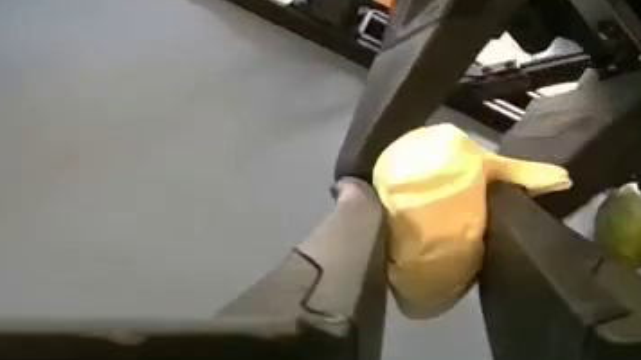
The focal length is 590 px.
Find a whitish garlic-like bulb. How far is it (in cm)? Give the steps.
Location: (429, 218)
Endpoints: (388, 146), (483, 239)
Size in the image = sqrt((483 - 388)^2 + (239 - 146)^2) = 133 px
Actual size: about 2.3 cm
Distance from the camera = focal length * actual size / size in the image = 590 * 2.3 / 133 = 10.2 cm
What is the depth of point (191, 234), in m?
0.313
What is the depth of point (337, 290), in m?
0.067
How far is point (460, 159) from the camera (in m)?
0.100
